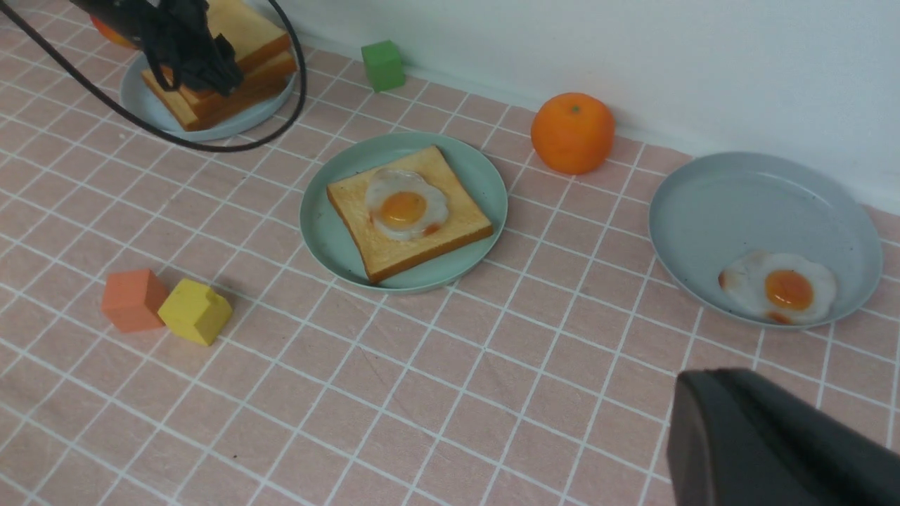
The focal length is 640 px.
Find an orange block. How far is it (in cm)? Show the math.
Position in the image: (136, 294)
Edges: (131, 271), (138, 330)
Size in the image = sqrt((138 - 131)^2 + (330 - 271)^2) = 59 px
Physical size: about 4.8 cm
Depth = focal length * physical size / size in the image = 640 * 4.8 / 59 = 52.1 cm
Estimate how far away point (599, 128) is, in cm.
57.4
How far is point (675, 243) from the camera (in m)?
0.554
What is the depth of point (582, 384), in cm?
48.4
